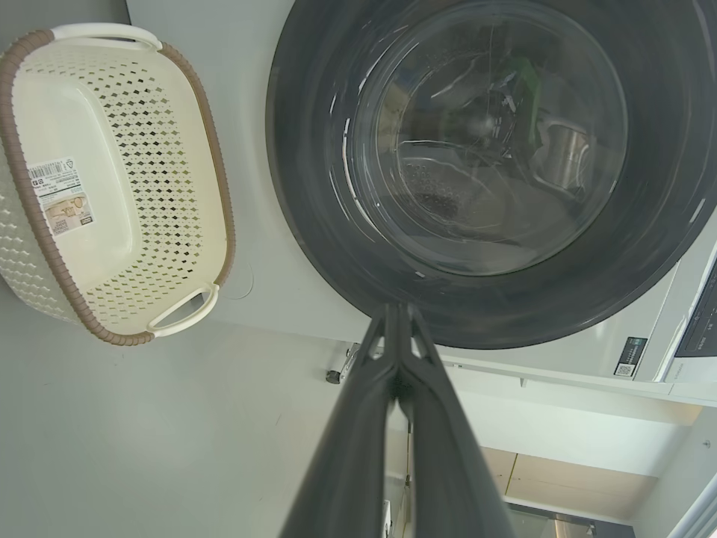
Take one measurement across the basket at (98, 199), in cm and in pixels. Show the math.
Actual span ≈ 28.4 cm
Opposite edges: (43, 31), (146, 341)
Span in the image = √((146 - 43)² + (341 - 31)²) = 327 px
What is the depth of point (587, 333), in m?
0.47
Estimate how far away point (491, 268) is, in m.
0.47
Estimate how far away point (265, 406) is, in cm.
97.1
